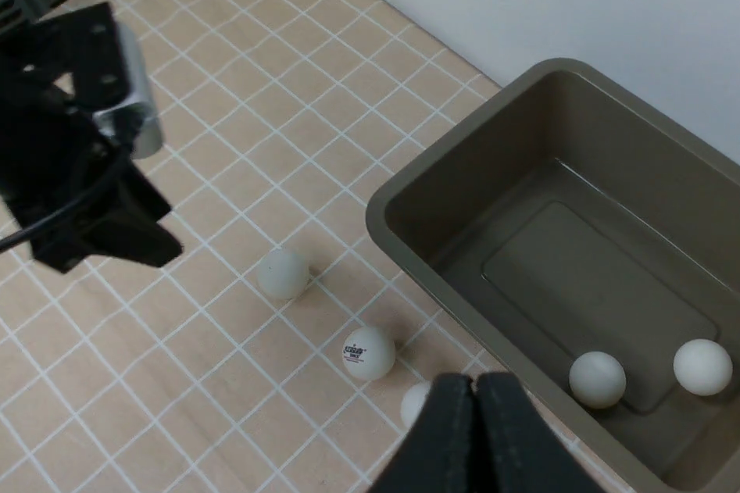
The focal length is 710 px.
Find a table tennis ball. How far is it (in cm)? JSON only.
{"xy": [702, 364], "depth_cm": 50.1}
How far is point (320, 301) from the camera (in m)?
0.576
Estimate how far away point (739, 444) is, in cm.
42.7
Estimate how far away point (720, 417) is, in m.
0.511
